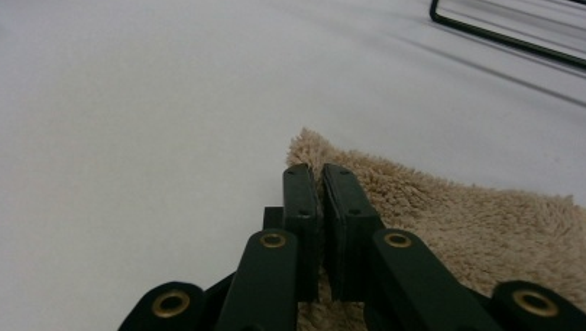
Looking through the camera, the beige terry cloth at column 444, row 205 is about 121 millimeters away.
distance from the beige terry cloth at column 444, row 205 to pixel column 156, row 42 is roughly 212 millimeters
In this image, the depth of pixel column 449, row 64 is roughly 185 millimeters.
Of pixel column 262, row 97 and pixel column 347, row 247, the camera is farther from pixel column 262, row 97.
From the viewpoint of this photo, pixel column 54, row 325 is 135 millimeters away.
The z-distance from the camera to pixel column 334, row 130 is 170 millimeters.
